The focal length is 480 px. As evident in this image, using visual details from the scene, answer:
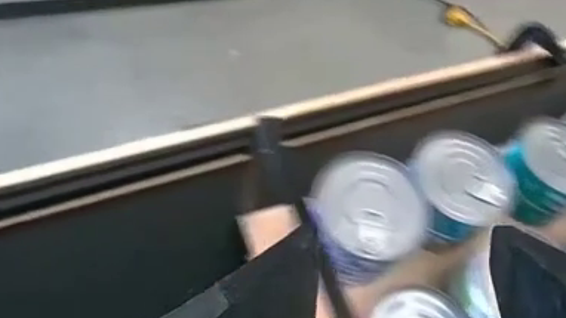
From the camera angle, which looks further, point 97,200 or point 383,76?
point 383,76

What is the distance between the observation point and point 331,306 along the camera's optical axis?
1.154 feet

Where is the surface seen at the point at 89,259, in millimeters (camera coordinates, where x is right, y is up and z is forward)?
(-148, -79, 402)

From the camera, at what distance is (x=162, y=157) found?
0.445 metres

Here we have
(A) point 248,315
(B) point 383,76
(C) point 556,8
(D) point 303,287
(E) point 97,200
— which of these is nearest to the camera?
(A) point 248,315

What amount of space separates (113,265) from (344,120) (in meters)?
0.255

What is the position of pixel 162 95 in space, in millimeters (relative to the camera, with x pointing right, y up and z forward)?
(-351, 190, 1507)

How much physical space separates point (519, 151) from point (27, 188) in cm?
40.7

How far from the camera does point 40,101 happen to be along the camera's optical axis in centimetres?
143.9

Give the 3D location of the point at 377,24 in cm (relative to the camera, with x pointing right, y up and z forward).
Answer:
(36.7, 52.3, 182.9)

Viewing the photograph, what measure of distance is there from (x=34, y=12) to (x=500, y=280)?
176.4 centimetres

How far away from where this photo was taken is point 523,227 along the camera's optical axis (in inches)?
16.03

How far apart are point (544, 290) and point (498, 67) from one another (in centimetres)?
57.0

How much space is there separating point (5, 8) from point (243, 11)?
712 millimetres

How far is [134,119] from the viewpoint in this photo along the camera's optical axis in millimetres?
1449

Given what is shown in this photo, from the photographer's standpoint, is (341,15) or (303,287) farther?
(341,15)

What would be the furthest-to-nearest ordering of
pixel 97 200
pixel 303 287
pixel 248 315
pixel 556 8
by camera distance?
pixel 556 8 > pixel 97 200 > pixel 303 287 > pixel 248 315

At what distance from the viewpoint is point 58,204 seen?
0.420m

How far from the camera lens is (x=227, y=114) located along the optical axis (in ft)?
4.944

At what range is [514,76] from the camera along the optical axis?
0.589 meters

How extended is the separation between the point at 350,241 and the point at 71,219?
233mm

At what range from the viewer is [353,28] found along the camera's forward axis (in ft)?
5.893

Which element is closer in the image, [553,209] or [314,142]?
[553,209]
